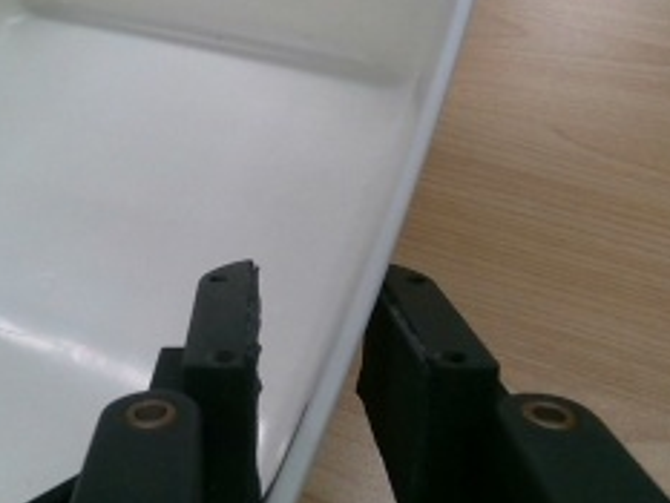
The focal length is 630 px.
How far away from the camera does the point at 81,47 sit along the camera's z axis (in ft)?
0.813

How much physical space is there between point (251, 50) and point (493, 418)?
0.678ft

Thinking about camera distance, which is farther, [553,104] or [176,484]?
[553,104]

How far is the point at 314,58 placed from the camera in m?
0.245

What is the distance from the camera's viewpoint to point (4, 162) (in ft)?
0.704

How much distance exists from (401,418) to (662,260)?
0.489 feet

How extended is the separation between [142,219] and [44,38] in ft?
0.351

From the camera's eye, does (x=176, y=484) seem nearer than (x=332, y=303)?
Yes

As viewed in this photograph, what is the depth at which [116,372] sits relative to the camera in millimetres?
171

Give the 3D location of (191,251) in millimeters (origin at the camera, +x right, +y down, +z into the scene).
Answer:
(-46, 0, 197)

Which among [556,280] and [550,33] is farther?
[550,33]

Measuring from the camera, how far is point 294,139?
8.82 inches

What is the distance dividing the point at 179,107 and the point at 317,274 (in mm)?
90

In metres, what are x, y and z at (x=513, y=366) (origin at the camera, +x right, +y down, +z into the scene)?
(0.049, 0.032, 0.179)

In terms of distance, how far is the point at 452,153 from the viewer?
22.3 cm

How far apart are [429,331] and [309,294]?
108 millimetres

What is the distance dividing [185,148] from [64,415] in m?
0.102

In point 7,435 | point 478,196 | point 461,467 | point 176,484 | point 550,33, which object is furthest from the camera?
point 550,33

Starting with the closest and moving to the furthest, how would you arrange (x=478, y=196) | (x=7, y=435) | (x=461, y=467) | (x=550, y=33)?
(x=461, y=467) < (x=7, y=435) < (x=478, y=196) < (x=550, y=33)

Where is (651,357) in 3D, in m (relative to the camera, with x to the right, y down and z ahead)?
(0.087, 0.030, 0.183)

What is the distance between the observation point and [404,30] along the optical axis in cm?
23.1

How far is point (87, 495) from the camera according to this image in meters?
0.055

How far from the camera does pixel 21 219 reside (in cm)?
20.1
